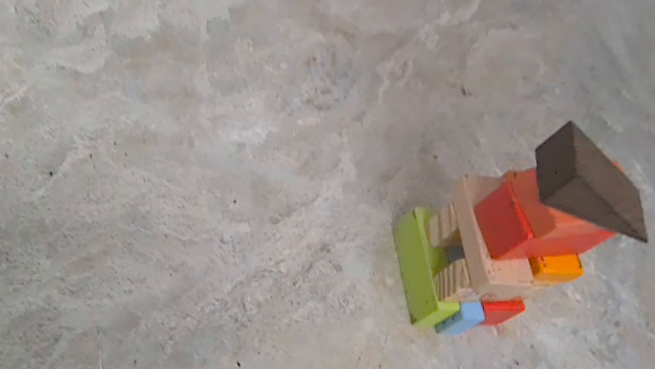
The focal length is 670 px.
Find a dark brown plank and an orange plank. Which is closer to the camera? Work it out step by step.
Dark brown plank: pixel (590, 180), depth ~ 31.0 cm
Orange plank: pixel (558, 266), depth ~ 36.3 cm
Depths: 31.0 < 36.3
Closer to the camera: dark brown plank
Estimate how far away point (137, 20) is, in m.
0.462
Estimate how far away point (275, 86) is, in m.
0.467
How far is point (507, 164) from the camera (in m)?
0.493
